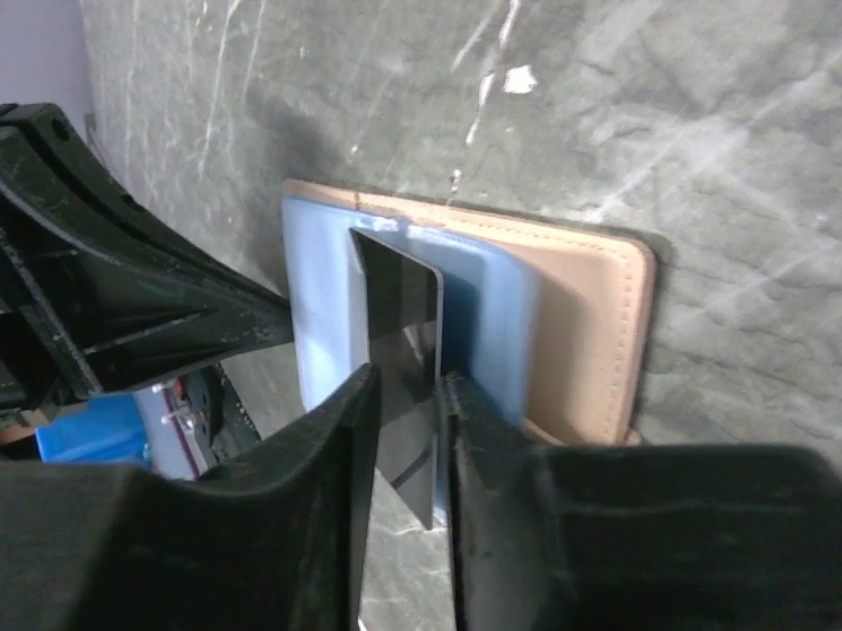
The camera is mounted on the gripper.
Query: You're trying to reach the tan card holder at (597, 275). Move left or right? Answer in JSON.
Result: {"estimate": "right"}
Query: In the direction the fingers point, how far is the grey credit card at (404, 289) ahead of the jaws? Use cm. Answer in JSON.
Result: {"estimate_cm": 1.8}
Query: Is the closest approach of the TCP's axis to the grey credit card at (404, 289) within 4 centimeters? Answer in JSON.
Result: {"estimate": true}
